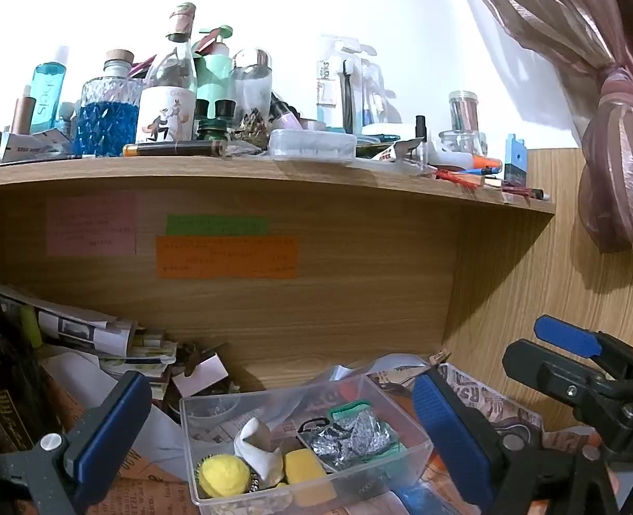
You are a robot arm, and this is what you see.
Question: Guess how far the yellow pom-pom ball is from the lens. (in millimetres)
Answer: 232

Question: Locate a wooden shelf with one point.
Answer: [231, 171]

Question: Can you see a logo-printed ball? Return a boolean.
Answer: false

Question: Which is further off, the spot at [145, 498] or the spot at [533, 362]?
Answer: spot at [145, 498]

